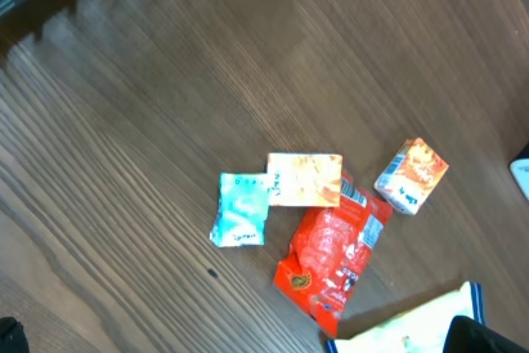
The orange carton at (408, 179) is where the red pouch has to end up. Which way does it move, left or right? right
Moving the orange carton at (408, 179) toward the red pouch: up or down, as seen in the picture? down
